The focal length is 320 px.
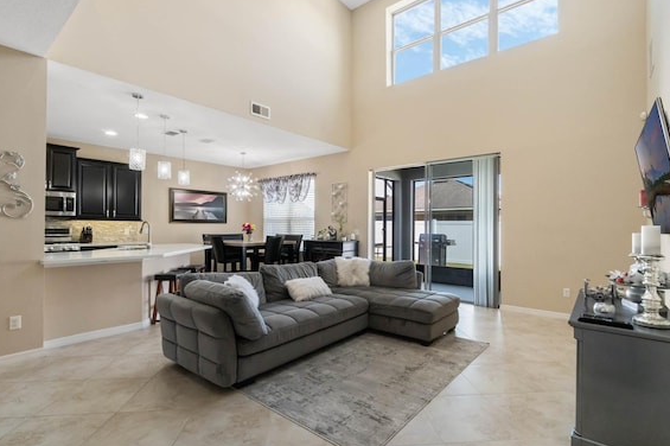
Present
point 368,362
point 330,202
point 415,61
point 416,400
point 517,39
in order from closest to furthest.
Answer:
point 416,400
point 368,362
point 517,39
point 415,61
point 330,202

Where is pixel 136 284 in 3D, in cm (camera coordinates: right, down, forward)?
(-238, 74, 401)

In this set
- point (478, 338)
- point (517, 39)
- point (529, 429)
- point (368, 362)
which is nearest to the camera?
point (529, 429)

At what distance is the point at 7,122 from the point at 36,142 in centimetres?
24

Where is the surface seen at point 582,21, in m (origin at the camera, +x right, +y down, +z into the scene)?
(3.28, -2.65, 4.18)

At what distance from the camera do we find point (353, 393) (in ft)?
7.91

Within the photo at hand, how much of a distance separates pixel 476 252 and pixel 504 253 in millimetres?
419

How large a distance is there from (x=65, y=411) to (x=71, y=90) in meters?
3.59

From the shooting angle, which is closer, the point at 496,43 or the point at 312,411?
the point at 312,411

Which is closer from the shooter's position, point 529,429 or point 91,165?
point 529,429

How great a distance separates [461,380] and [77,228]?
699 centimetres

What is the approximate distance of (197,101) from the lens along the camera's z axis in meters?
4.33

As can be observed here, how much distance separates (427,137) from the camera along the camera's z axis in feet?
18.3

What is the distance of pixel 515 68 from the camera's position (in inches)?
185

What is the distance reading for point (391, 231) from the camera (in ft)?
25.4

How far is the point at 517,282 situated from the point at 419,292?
180 cm

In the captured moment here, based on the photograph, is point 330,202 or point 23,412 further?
point 330,202

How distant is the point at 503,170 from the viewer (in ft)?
15.6

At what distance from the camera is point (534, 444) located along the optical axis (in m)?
1.81

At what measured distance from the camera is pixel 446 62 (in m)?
5.55

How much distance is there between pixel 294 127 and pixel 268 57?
1.12 meters

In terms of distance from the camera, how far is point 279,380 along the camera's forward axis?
8.64ft

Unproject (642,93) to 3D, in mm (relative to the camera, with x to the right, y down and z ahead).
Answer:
(3671, -1545, 3740)
